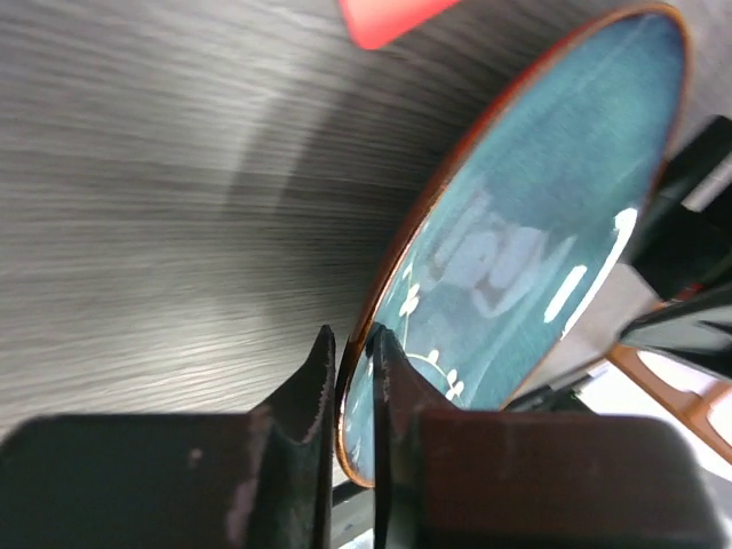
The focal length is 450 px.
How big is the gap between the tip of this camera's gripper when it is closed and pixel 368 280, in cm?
3.5

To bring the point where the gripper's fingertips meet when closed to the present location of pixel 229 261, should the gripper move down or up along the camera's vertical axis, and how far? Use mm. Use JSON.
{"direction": "up", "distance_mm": 23}

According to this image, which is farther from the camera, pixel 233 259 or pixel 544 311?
pixel 544 311

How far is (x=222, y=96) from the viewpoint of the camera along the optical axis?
98mm

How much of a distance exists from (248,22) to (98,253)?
0.06 meters

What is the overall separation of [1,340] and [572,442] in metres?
0.12

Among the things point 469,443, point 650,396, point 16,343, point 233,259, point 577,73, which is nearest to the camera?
point 469,443

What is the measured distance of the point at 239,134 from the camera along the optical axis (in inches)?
4.18

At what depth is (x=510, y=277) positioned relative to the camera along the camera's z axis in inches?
8.82

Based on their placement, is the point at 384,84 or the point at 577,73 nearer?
the point at 384,84

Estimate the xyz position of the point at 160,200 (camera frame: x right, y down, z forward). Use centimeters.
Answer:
(-4.8, -1.8, 10.5)

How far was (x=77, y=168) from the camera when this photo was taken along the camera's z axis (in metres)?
0.09

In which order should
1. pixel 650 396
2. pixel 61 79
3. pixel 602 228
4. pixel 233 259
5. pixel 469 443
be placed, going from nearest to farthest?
pixel 469 443 → pixel 61 79 → pixel 233 259 → pixel 602 228 → pixel 650 396

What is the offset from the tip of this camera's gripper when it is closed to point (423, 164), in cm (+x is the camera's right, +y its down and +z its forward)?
(2.3, -5.7, 0.5)

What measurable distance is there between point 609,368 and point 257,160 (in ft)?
2.61

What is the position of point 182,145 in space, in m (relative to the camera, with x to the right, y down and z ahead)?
(-0.041, -0.029, 0.100)

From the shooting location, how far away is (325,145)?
12.4cm

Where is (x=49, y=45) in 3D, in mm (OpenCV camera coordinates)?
(-54, -39, 75)

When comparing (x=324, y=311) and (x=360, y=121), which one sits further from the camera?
(x=324, y=311)

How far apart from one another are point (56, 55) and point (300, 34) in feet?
0.16

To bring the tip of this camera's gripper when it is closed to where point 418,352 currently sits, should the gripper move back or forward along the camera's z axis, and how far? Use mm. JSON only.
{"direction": "forward", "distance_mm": 50}

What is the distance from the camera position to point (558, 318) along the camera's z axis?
0.26m

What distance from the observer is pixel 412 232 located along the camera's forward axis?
0.393 ft

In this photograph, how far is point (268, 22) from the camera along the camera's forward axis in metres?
0.09

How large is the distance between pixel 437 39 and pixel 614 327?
620mm

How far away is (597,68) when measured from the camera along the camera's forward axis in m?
0.15
